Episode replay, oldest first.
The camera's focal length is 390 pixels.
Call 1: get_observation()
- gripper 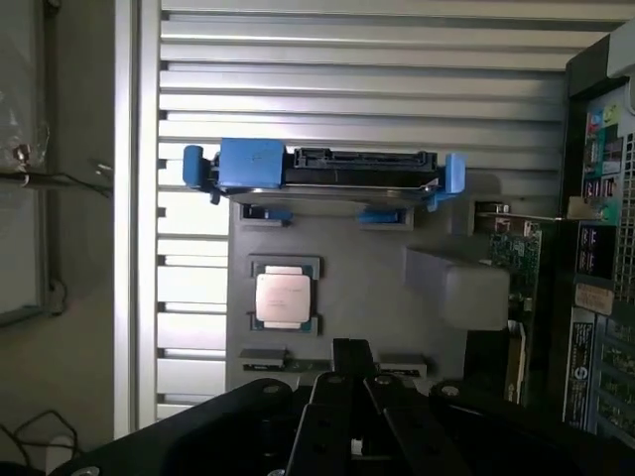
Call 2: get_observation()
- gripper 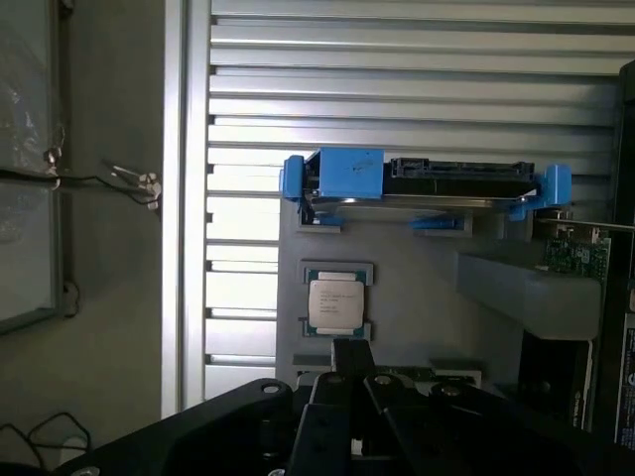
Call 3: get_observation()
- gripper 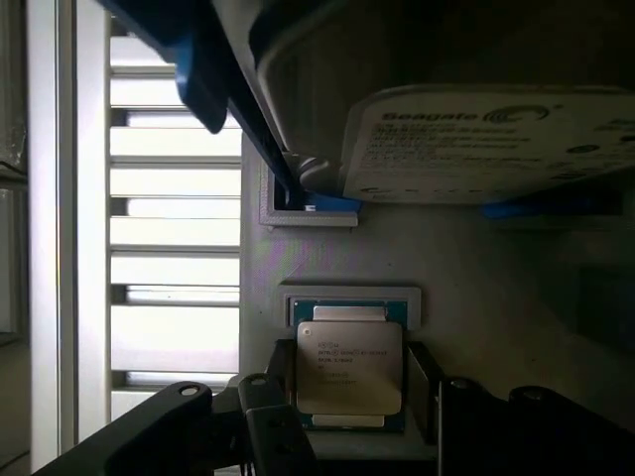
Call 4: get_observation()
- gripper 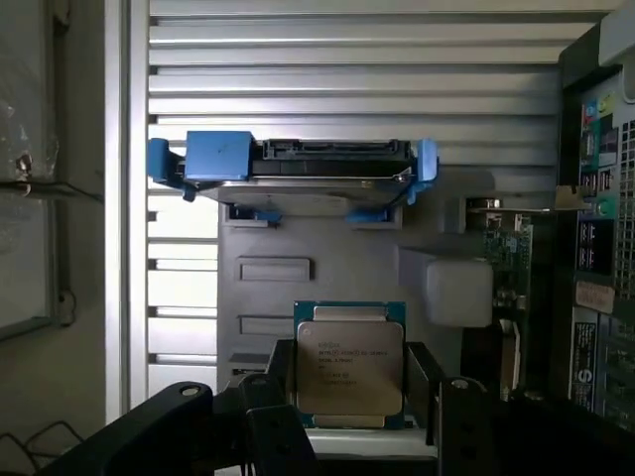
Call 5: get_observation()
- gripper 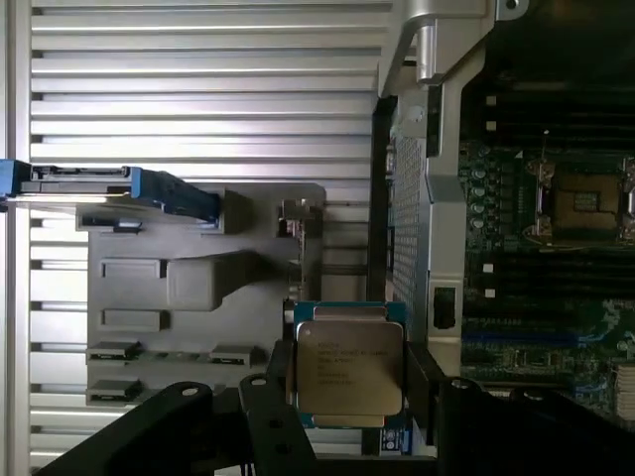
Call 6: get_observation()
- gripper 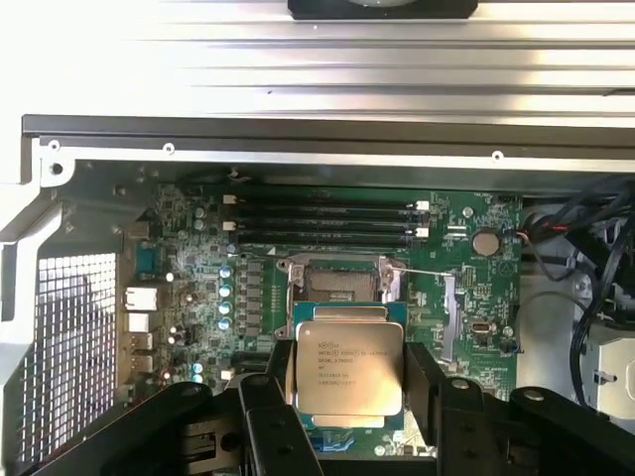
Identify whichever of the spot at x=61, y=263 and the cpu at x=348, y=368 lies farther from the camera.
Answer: the spot at x=61, y=263
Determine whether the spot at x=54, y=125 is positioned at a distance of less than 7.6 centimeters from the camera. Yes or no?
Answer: no
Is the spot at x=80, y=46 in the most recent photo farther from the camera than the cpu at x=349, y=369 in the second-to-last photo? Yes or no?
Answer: yes
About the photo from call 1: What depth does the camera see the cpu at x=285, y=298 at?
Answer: 30.4 centimeters
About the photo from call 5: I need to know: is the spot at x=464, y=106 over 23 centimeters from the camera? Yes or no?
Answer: yes
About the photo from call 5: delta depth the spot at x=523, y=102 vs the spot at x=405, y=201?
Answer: 7.5 centimeters
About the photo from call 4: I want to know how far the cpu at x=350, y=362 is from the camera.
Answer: 13.9 centimeters
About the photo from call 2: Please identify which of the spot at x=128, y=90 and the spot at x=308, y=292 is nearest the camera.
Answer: the spot at x=308, y=292
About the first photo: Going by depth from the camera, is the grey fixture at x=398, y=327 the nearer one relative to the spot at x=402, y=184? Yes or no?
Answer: no
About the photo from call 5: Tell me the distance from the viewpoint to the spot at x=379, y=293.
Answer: 33.6 centimeters
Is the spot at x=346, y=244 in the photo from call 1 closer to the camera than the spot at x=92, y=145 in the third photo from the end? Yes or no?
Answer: yes
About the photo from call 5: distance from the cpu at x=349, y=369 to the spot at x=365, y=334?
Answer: 1.4 centimeters
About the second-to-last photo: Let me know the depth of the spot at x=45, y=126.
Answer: 36.8 centimeters
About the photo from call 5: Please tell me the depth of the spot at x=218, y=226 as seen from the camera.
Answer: 33.2 centimeters
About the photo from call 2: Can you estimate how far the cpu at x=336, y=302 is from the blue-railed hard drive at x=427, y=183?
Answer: 15.9 centimeters
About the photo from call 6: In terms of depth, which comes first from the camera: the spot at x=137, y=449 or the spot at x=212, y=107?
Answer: the spot at x=137, y=449
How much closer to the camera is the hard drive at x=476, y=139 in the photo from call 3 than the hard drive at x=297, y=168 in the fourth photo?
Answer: 9.5 centimeters
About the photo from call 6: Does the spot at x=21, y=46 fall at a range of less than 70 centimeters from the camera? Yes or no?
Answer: yes
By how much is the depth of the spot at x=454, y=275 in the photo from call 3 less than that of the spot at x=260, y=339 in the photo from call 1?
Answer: 15.3 centimeters
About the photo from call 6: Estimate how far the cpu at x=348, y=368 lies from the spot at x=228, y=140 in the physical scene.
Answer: 10.4 centimeters
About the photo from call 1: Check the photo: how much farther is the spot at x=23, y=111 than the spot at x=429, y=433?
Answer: 92.0 centimeters
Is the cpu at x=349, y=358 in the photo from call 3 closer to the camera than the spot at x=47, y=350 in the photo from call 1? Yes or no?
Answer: yes
